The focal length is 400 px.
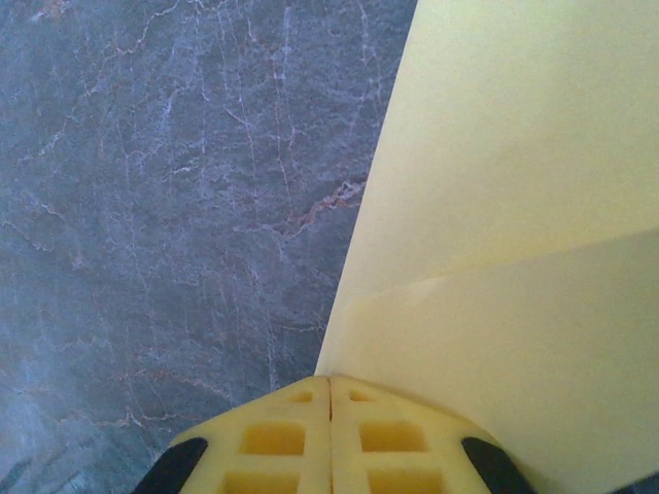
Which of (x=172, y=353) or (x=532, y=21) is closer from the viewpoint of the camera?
(x=532, y=21)

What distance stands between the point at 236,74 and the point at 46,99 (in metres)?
0.121

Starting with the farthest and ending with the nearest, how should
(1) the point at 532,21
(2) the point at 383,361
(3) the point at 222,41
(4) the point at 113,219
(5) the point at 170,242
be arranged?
(4) the point at 113,219 > (5) the point at 170,242 > (3) the point at 222,41 > (2) the point at 383,361 > (1) the point at 532,21

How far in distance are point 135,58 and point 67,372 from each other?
153 mm

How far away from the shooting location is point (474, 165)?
65mm

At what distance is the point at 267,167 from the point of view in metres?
0.098

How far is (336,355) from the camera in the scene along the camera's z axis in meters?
0.090

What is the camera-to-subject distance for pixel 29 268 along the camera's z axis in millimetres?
207

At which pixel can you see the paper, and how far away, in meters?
(515,206), 0.062 meters

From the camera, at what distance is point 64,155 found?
16.6 centimetres

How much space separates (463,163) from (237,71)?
0.064m

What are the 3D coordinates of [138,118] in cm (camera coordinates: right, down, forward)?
(-6.3, -4.0, 12.9)

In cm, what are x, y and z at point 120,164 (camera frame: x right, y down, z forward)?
(-7.4, -2.8, 13.9)

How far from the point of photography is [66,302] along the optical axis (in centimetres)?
18.3

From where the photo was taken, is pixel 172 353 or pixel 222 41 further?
pixel 172 353

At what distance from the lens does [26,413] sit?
9.51 inches

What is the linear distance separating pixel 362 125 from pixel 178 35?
0.222 ft

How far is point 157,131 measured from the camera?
0.405ft
